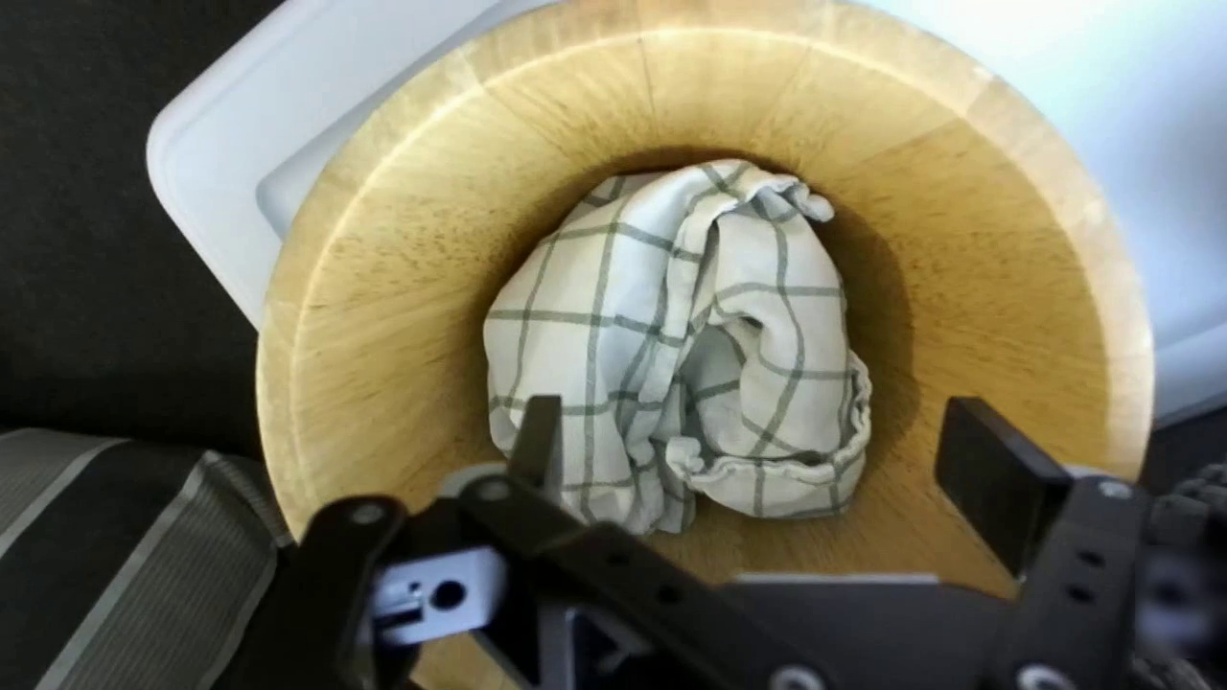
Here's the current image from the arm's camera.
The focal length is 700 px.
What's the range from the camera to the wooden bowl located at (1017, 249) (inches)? ~9.3 inches
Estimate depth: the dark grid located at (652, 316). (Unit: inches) ~11.9 inches
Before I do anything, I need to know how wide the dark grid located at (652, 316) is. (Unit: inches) ~6.3 inches
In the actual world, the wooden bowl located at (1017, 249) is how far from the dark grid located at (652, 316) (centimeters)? ~13.8 centimeters
